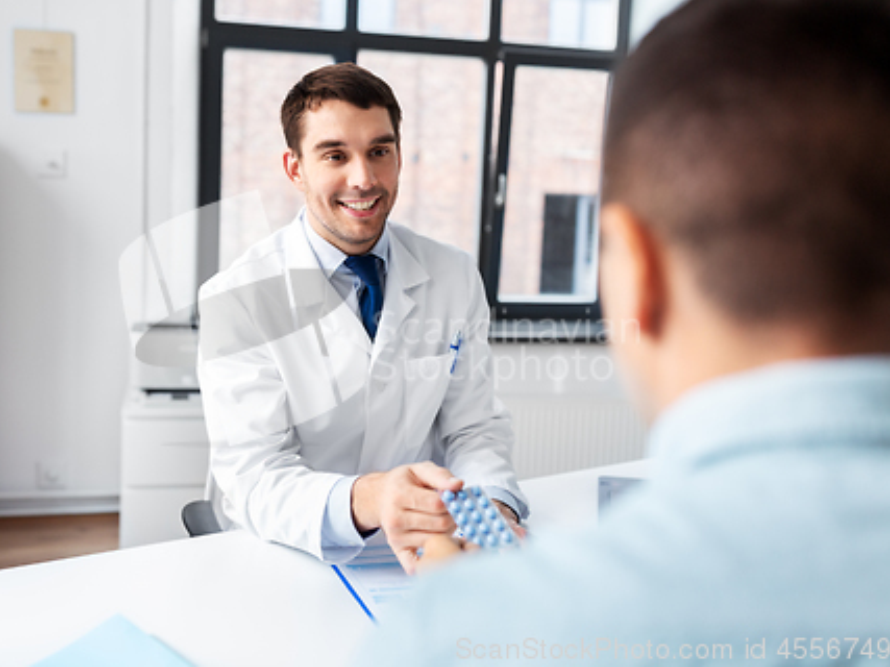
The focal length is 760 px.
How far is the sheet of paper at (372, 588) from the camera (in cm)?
107.3
